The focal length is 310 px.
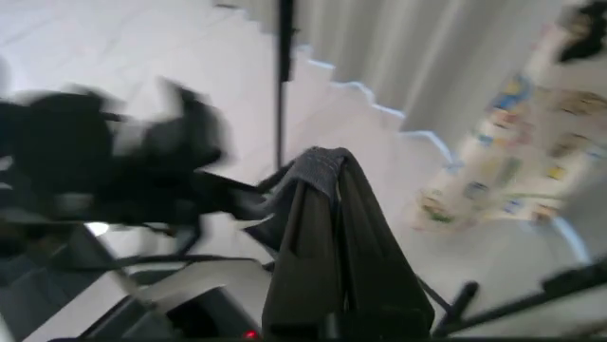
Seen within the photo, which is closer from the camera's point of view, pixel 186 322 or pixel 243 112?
pixel 186 322

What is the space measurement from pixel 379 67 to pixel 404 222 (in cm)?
67.7

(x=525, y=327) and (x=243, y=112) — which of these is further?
(x=243, y=112)

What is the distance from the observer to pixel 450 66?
1.09 meters

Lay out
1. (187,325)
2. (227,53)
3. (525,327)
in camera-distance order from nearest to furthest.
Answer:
(187,325)
(525,327)
(227,53)

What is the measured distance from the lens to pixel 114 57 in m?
1.40

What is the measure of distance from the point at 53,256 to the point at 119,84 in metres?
1.08

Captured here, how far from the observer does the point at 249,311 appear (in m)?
0.65

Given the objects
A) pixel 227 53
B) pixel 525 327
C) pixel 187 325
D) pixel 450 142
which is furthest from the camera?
pixel 227 53

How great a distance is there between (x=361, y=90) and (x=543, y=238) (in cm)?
93.5

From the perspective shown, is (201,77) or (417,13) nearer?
(417,13)

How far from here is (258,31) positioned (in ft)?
5.50

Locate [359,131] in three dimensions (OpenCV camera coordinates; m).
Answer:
(0.254, -0.167, 1.328)

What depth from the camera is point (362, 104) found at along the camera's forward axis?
1422 millimetres

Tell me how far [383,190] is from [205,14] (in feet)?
4.58

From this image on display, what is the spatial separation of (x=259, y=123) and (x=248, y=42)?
24.02 inches

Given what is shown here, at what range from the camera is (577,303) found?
0.97 metres

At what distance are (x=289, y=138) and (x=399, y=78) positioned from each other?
0.53 m

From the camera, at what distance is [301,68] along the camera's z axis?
5.019 ft

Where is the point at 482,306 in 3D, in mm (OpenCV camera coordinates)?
(572, 430, 954)

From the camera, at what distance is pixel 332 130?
1318 millimetres

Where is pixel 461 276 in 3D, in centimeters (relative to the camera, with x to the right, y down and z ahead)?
(53.0, 35.2, 100.3)

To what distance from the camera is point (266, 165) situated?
116.5 centimetres
